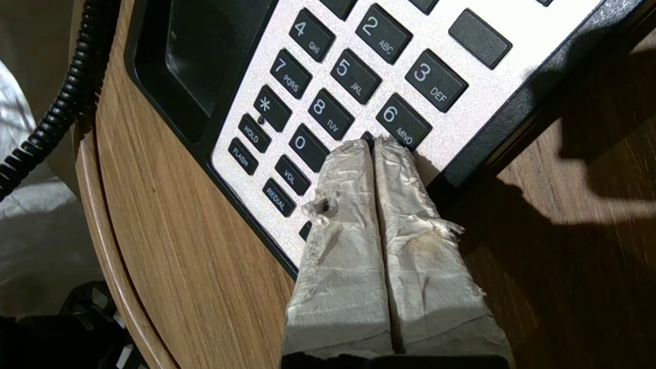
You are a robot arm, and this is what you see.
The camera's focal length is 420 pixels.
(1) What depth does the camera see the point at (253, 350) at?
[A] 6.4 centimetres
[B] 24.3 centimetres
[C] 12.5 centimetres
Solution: [B] 24.3 centimetres
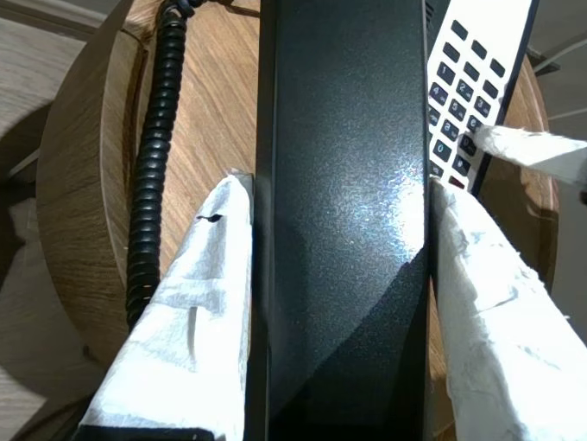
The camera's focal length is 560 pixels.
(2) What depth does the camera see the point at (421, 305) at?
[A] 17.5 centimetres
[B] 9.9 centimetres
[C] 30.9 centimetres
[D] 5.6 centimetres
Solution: [B] 9.9 centimetres
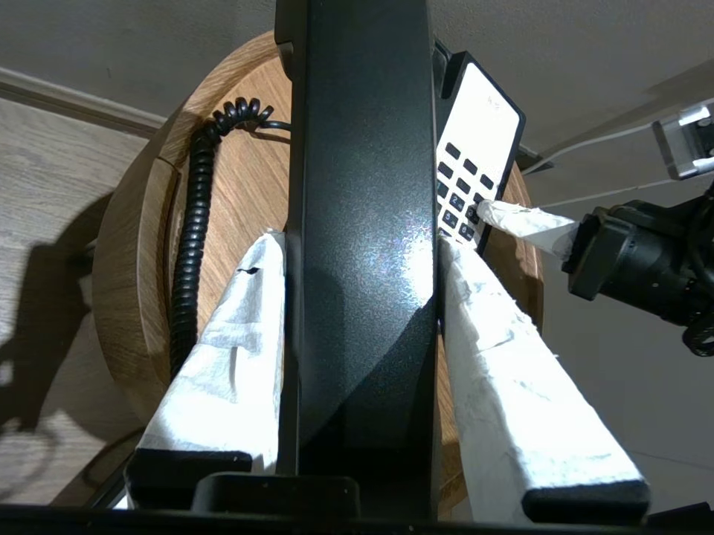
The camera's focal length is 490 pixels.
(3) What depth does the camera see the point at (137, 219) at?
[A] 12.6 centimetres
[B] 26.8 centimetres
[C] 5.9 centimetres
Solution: [B] 26.8 centimetres
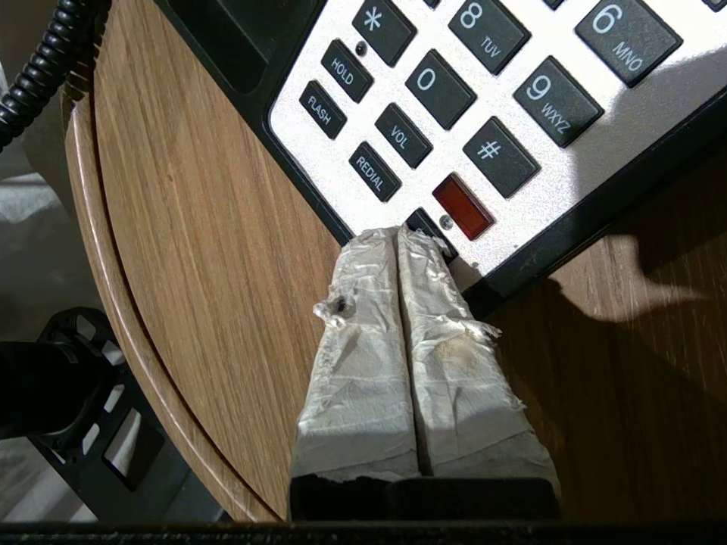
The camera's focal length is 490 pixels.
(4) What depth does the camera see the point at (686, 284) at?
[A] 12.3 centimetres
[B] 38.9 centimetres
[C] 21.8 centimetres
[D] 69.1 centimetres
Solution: [A] 12.3 centimetres
